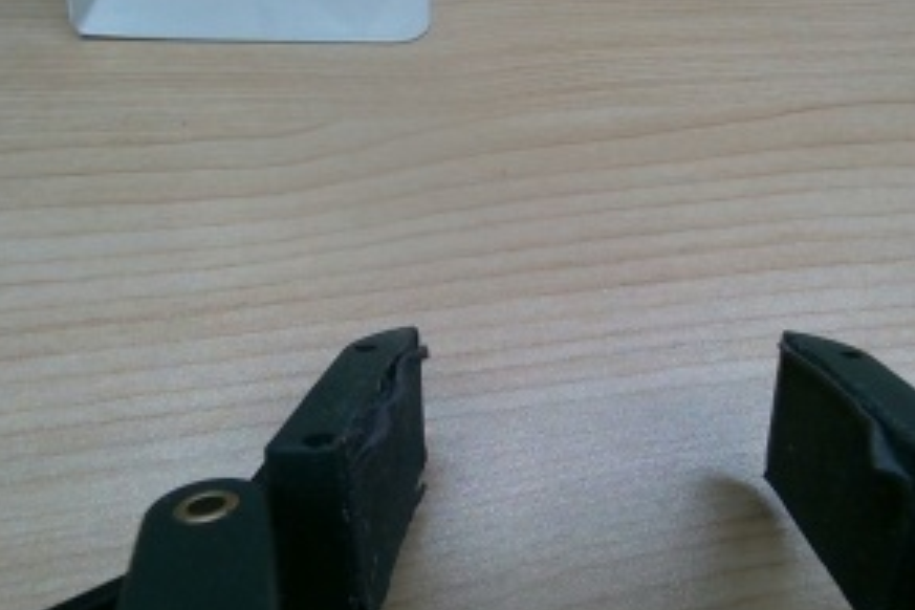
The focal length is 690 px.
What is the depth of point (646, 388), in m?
0.120
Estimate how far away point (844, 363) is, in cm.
8.5
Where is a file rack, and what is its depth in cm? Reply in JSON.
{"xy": [249, 4], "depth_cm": 17.7}
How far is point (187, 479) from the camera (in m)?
0.104
